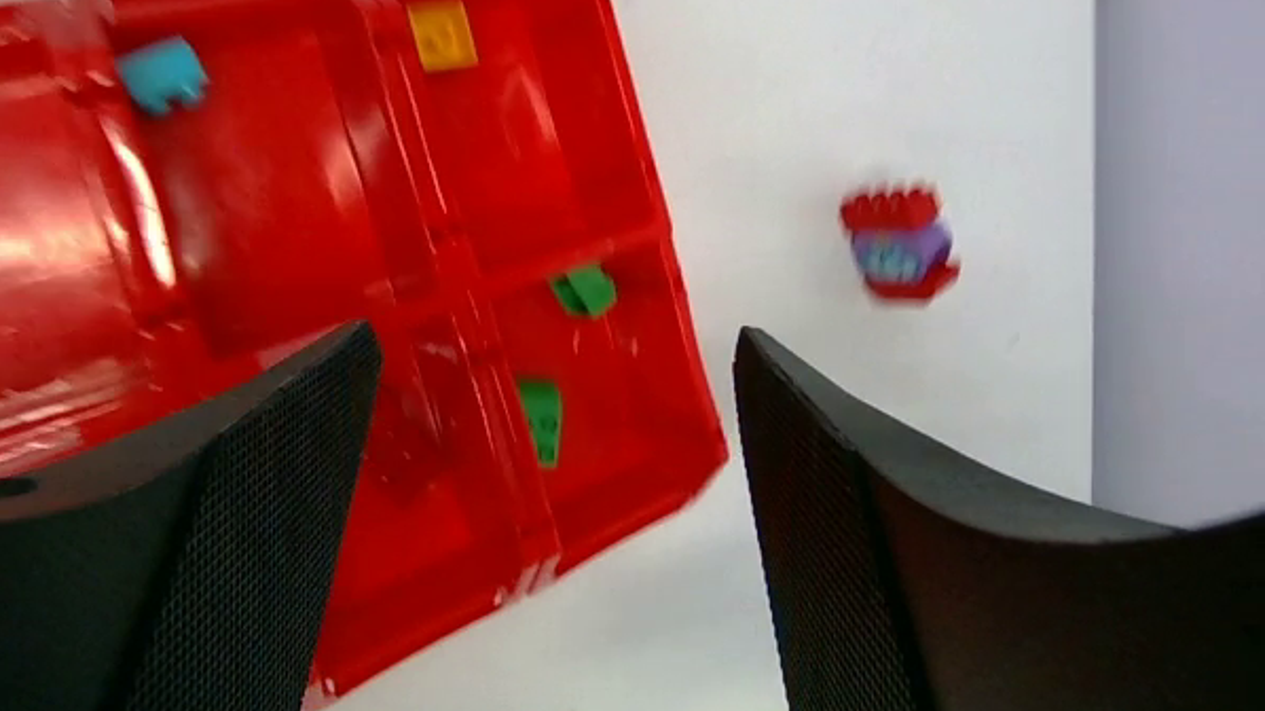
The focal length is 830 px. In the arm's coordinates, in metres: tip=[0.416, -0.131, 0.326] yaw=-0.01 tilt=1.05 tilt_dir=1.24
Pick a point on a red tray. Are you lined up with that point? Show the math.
Red tray: at (138, 257)
Going straight down, the gripper lands at: (279, 314)
Offset right in the picture ~ -0.065 m
Offset up in the picture ~ 0.022 m
Picture right, in the arm's axes = (cos(yaw), sin(yaw)) = (cos(-0.01), sin(-0.01)) = (1.000, -0.010)
Picture up, in the arm's axes = (-sin(yaw), cos(yaw)) = (0.010, 1.000)
Move = offset right * picture right + offset up * picture up = -0.065 * (1.000, -0.010) + 0.022 * (0.010, 1.000) = (-0.065, 0.023) m
Goal = tip + move = (0.416, -0.131) + (-0.065, 0.023) = (0.351, -0.108) m
Distance to move = sqrt((-0.065)**2 + 0.023**2) = 0.069 m
Lined up (within 0.02 m)? 0.069 >= 0.02, so no
